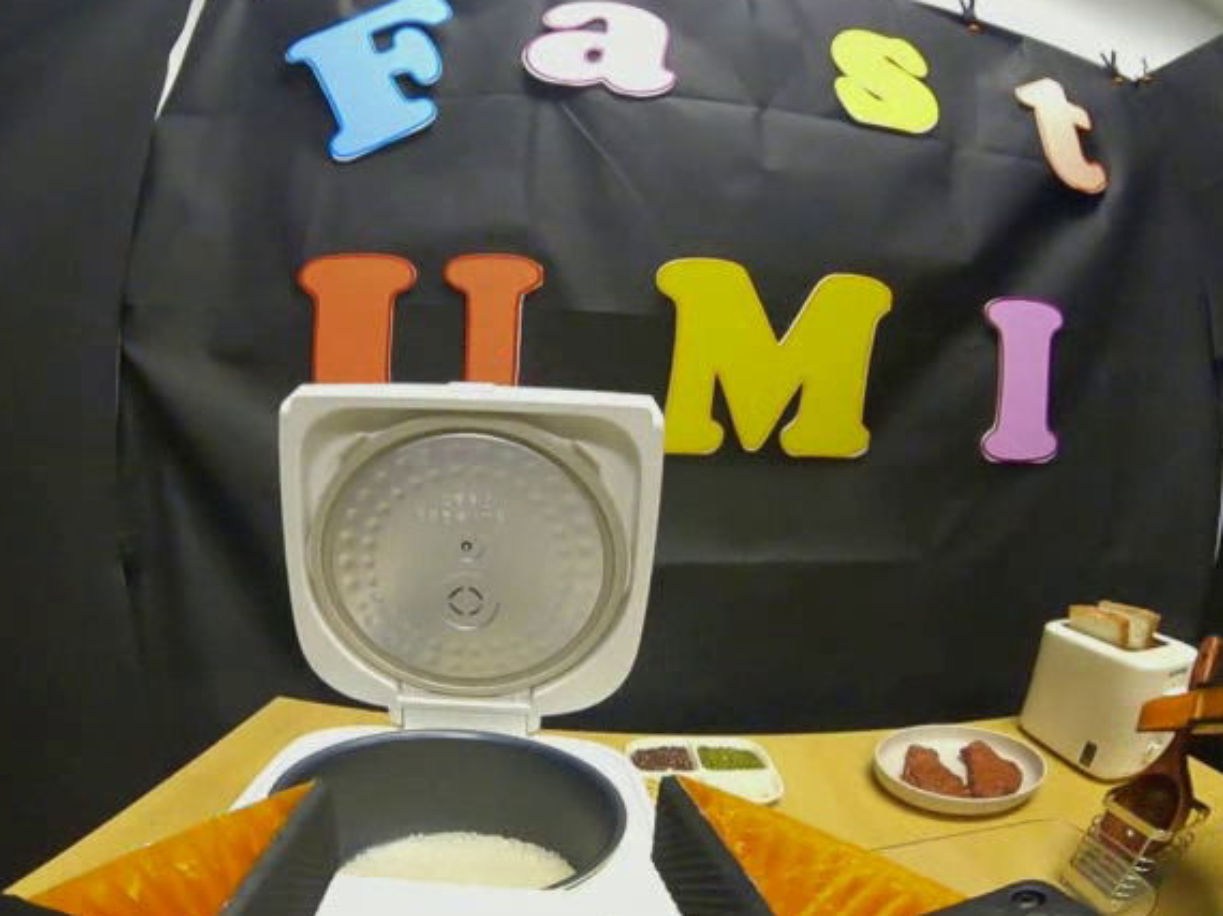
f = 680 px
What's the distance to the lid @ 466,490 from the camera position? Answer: 0.381 meters
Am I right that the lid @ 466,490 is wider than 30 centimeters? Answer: nope
